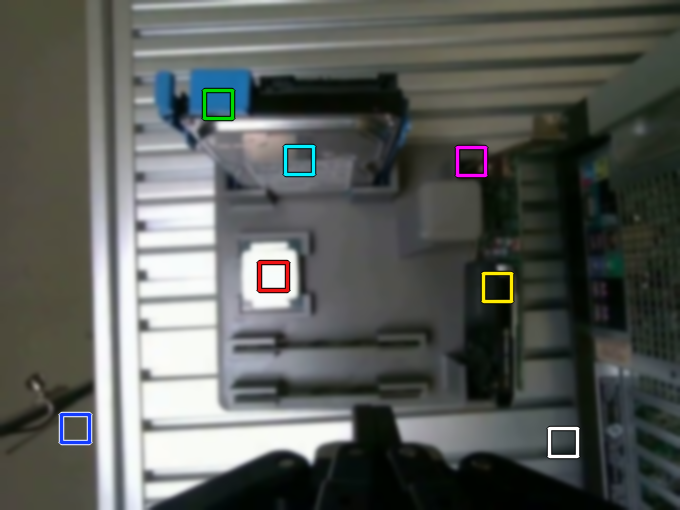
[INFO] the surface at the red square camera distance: 31.6 centimetres
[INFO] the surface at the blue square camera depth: 122.8 centimetres
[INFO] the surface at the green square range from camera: 18.0 centimetres
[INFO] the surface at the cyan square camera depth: 23.2 centimetres
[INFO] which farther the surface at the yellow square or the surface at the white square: The surface at the white square
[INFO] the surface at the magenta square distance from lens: 29.2 centimetres
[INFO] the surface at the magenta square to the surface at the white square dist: 23.7 centimetres
